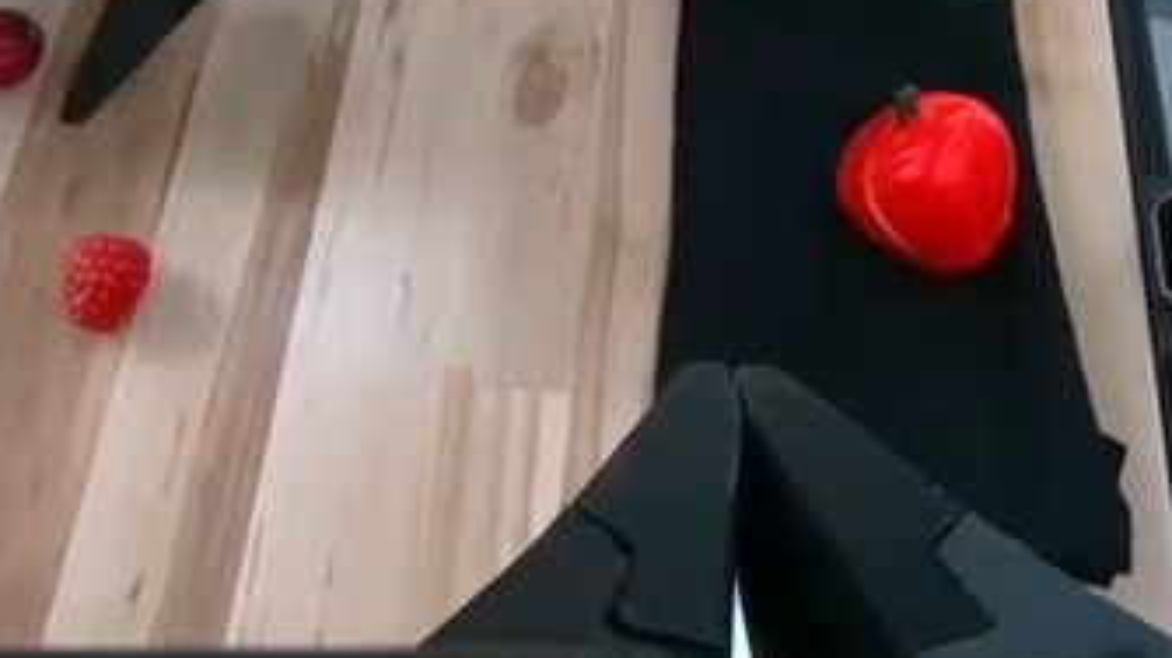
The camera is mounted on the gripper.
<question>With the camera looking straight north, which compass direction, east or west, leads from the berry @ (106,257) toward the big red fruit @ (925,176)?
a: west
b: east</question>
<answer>b</answer>
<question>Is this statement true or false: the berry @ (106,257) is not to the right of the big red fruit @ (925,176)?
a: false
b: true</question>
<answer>b</answer>
